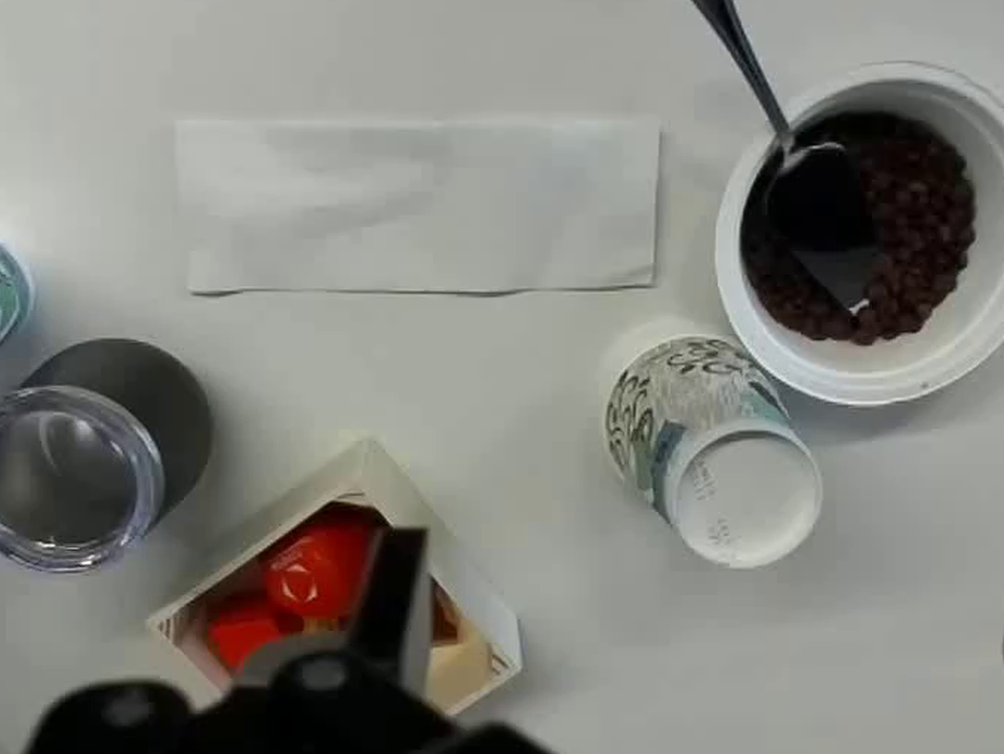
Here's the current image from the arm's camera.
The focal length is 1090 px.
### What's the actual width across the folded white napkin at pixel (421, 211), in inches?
approx. 3.3 in

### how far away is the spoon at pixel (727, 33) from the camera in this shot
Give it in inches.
approx. 19.5 in

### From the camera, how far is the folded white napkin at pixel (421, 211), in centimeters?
approx. 53.7 cm

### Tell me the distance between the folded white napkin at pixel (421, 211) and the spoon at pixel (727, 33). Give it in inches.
approx. 6.5 in

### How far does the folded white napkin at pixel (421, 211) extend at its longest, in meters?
approx. 0.235 m

